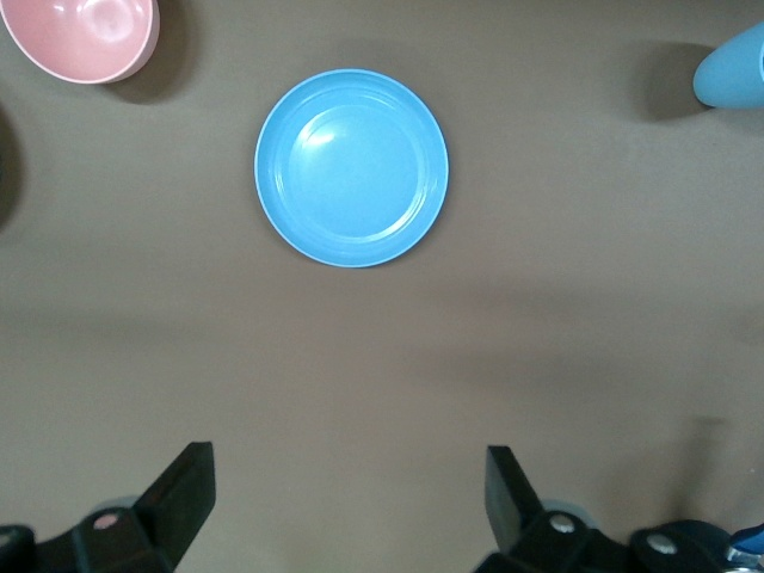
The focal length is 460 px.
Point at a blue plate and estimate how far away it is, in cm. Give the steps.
Location: (350, 167)
Edges: (350, 69), (350, 267)
Span in the image = 267 - 69 = 198 px
Physical span ≈ 20.0 cm
Distance = focal length × physical span / span in the image = 460 × 20.0 / 198 = 46.5 cm
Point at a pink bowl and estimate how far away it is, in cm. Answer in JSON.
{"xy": [82, 37], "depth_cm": 45.7}
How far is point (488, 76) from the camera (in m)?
0.475
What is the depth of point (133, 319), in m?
0.533
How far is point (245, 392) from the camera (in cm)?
55.4
